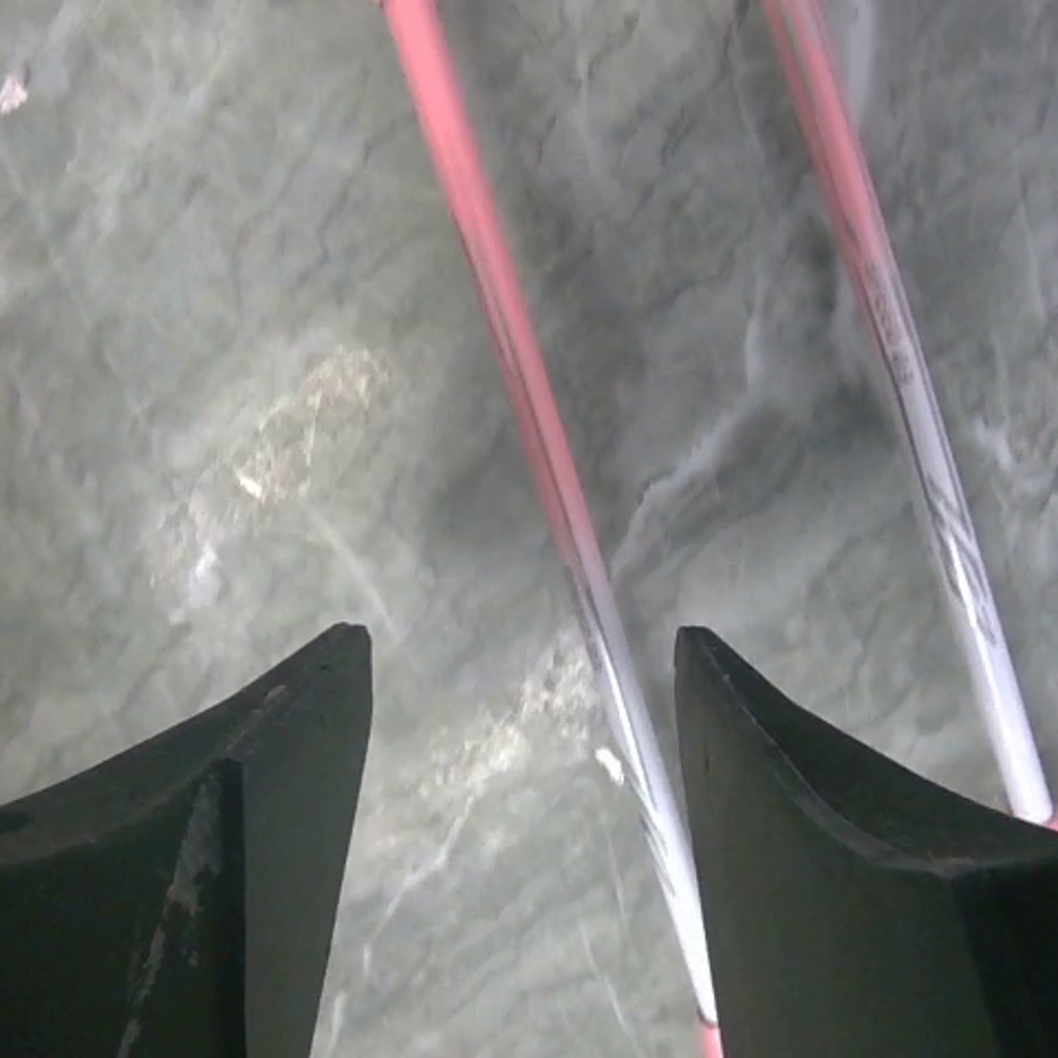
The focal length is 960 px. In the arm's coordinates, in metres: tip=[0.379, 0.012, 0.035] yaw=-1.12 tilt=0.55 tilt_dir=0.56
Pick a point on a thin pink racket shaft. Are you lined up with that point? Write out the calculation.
Thin pink racket shaft: at (525, 384)
Spot straight below the gripper: (532, 581)
Offset right in the image ≈ 0.000 m
Offset up in the image ≈ 0.036 m
Image right, in the arm's axes = (cos(yaw), sin(yaw)) = (cos(-1.12), sin(-1.12)) = (0.436, -0.900)
Image up, in the arm's axes = (-sin(yaw), cos(yaw)) = (0.900, 0.436)
Move = offset right × image right + offset up × image up = 0.000 × (0.436, -0.900) + 0.036 × (0.900, 0.436) = (0.032, 0.016) m
Target = tip + move = (0.379, 0.012) + (0.032, 0.016) = (0.411, 0.028) m
Length of the move = √(0.032² + 0.016²) = 0.036 m
Lined up (within 0.02 m)? 0.036 ≥ 0.02, so no
